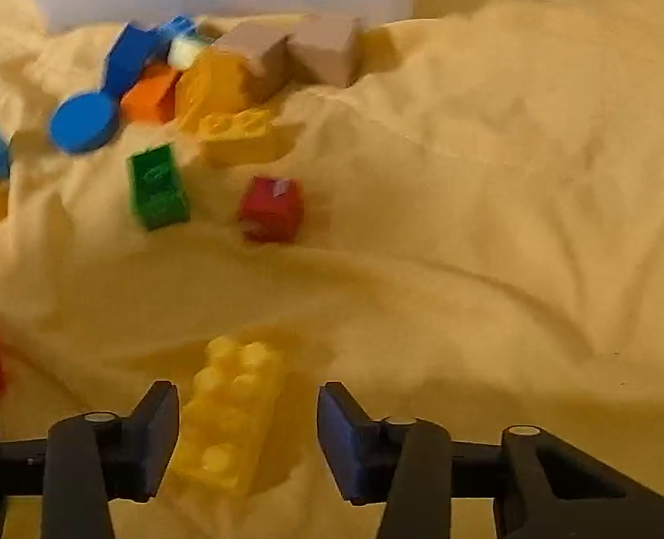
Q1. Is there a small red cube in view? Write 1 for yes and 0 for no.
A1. 1

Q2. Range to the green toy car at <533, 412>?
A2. No green toy car in this image

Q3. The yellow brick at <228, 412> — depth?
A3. About 16.6 centimetres

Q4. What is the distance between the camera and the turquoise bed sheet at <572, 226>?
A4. No turquoise bed sheet visible

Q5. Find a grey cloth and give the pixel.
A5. Not found

